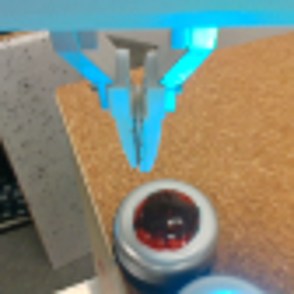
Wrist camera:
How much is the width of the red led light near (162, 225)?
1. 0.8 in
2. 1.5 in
2
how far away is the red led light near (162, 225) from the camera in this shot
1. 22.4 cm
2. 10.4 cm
1
